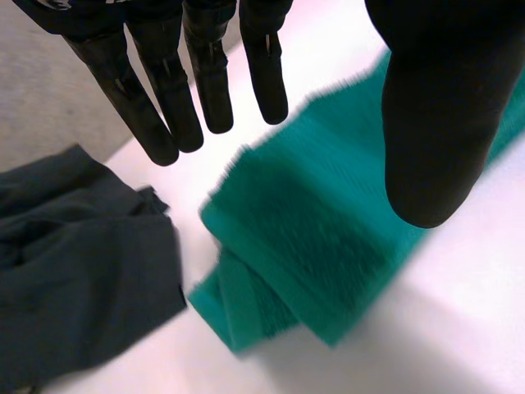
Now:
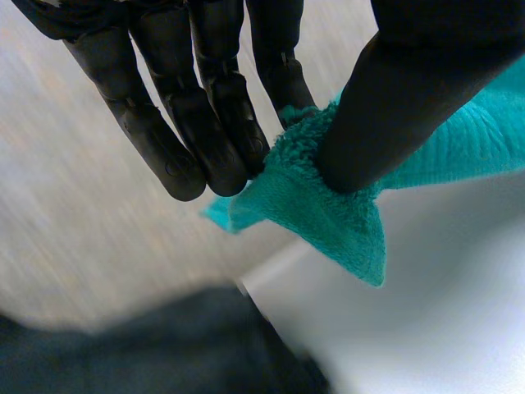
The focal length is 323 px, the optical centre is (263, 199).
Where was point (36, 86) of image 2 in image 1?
out of view
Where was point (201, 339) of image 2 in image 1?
[48, 202]
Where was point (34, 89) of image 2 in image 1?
out of view
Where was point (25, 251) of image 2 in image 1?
out of view
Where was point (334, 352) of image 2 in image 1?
[176, 189]
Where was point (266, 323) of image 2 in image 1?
[114, 179]
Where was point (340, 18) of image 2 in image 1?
out of view
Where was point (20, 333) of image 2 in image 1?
out of view
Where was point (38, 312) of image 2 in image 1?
out of view
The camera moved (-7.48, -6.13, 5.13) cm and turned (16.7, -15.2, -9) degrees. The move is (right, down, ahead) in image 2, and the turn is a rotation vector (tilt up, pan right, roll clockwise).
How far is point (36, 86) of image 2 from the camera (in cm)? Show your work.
In image 1: out of view, so can't triangulate
Depth ≈ 47.5 cm
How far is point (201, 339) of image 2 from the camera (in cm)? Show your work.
In image 1: (48, 202)
Lens distortion: small
Corrected for the turn = (48, 202) rotated by (-16.7, 15.2, 9) degrees = (146, 268)
Shift in y = 268 − 339 = -71 px
Pixels from centre = 268 − 199 = 69 px
Depth = (focal length × move down − pixels from centre × move ahead) ÷ shift = (323 × (-6.13) − 69 × 5.13) ÷ (-71) = (-1979.99 − 353.97) ÷ (-71) = -2333.96 ÷ (-71) = 32.9 cm
